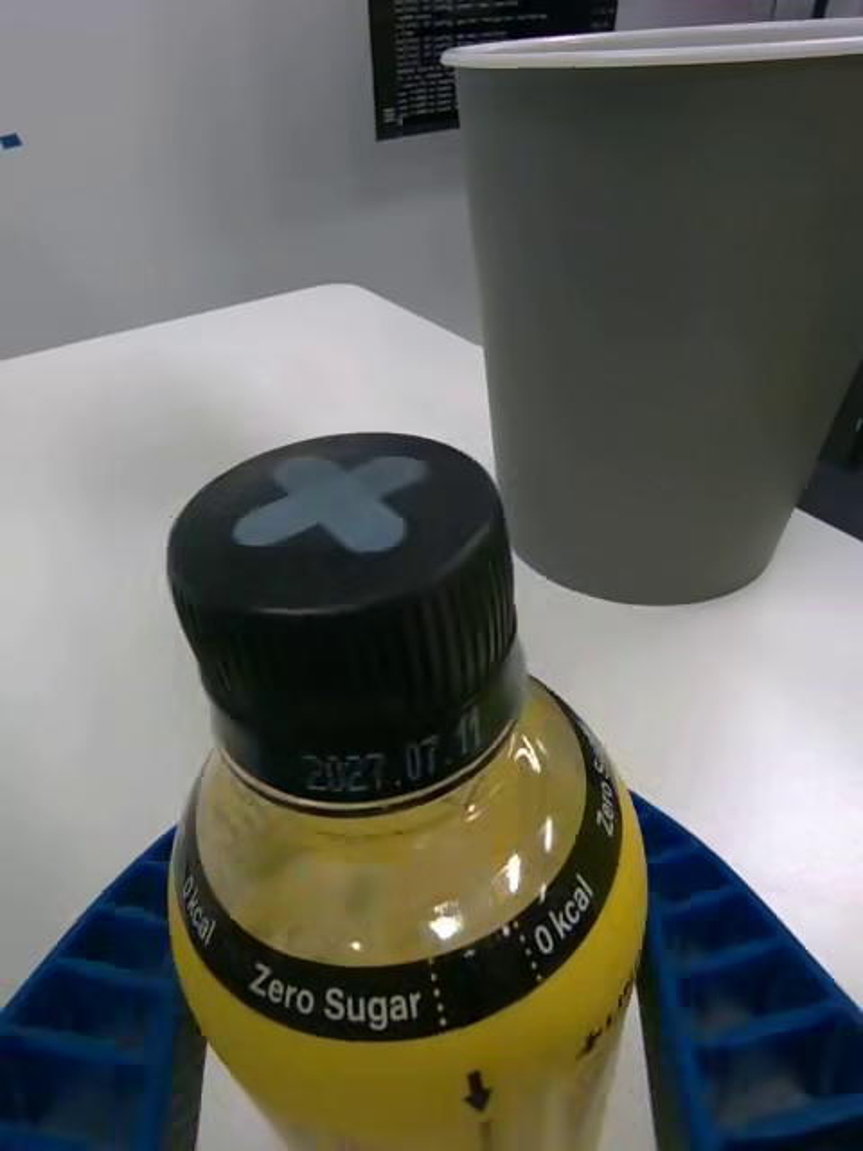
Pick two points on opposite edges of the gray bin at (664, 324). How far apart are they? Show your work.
Physical size: about 29.0 cm
Edges: (652, 31), (686, 603)
Size in pixels = sqrt((686 - 652)^2 + (603 - 31)^2) = 573 px
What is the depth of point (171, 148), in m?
1.367
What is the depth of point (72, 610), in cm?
38.0
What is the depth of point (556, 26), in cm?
136.4
